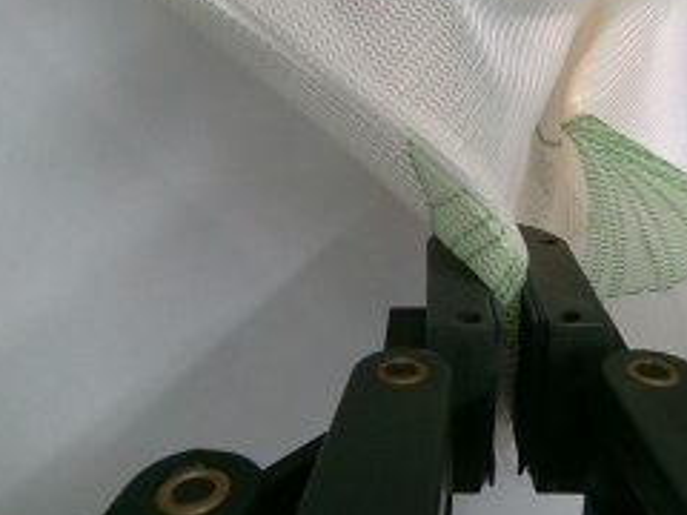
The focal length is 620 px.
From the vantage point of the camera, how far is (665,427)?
58 millimetres

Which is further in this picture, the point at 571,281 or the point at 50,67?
the point at 50,67

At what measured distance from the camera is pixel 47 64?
12.2 cm

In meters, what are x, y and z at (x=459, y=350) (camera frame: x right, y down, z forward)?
(0.015, 0.012, 0.079)

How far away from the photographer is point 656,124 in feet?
0.503

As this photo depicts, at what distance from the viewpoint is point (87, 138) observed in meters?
0.121

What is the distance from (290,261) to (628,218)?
0.066m

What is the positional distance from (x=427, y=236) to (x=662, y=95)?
0.270ft

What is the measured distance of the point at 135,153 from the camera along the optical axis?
0.122m

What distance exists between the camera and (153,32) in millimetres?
129

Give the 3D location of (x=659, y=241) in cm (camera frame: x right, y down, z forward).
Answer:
(6.1, -0.3, 11.2)

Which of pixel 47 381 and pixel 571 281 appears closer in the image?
pixel 571 281

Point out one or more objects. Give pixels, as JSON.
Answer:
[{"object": "mesh", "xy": [516, 278]}]

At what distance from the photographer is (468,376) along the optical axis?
0.079m

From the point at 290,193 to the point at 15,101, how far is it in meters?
0.049

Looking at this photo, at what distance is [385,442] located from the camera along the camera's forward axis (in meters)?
0.061

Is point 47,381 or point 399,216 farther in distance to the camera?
point 399,216

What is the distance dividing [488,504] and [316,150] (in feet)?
0.261
